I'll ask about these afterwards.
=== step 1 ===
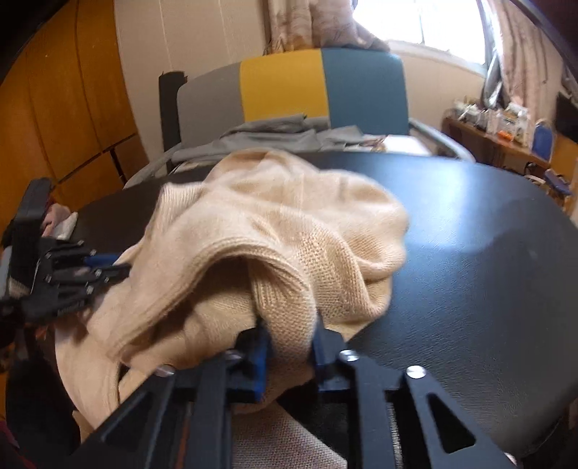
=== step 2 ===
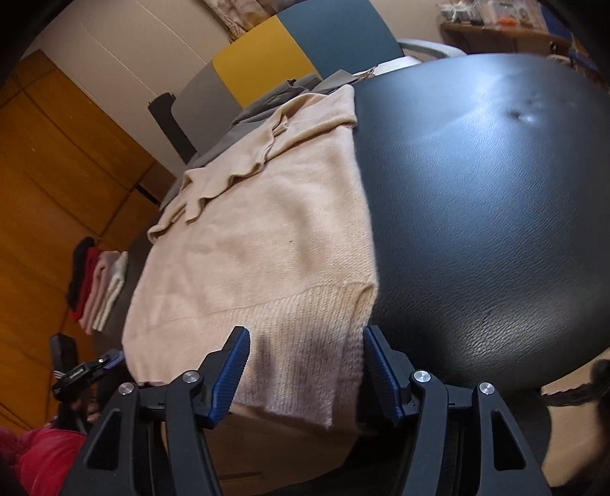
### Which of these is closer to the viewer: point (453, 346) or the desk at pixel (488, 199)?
Point (453, 346)

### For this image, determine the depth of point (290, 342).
131 millimetres

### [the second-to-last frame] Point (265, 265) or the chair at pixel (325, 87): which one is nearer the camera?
Point (265, 265)

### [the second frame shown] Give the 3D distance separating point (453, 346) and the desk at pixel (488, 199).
107 millimetres

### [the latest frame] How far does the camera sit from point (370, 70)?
583 millimetres

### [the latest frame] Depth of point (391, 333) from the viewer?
124 millimetres

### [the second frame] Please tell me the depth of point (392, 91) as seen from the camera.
287 millimetres

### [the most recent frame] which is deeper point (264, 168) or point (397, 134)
Point (264, 168)

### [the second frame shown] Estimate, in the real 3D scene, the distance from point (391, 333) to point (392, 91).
377 millimetres

